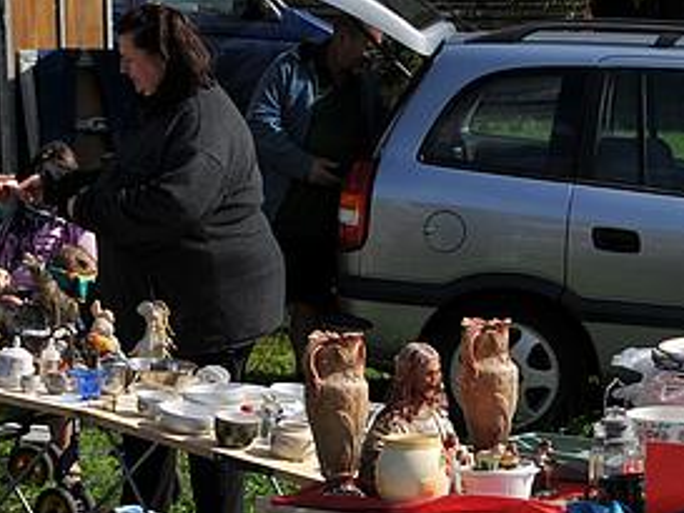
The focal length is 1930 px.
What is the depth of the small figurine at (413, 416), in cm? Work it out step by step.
Edges: (428, 344), (372, 493)
Physical span ≈ 35.7 cm
Span in pixels = √((428 - 372)² + (493 - 344)²) = 159 px
Distance = focal length · physical span / span in pixels = 1930 · 35.7 / 159 = 433.3 cm
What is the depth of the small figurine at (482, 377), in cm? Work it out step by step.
Edges: (485, 318), (485, 452)
Physical span ≈ 30.7 cm
Span in pixels = 452 - 318 = 134 px
Distance = focal length · physical span / span in pixels = 1930 · 30.7 / 134 = 442.2 cm
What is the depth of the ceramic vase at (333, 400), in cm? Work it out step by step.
Edges: (332, 331), (345, 488)
Physical span ≈ 35.5 cm
Span in pixels = √((345 - 332)² + (488 - 331)²) = 158 px
Distance = focal length · physical span / span in pixels = 1930 · 35.5 / 158 = 433.6 cm
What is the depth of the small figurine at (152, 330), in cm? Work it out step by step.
Edges: (159, 300), (151, 362)
Physical span ≈ 18.2 cm
Span in pixels = √((159 - 151)² + (362 - 300)²) = 63 px
Distance = focal length · physical span / span in pixels = 1930 · 18.2 / 63 = 557.6 cm
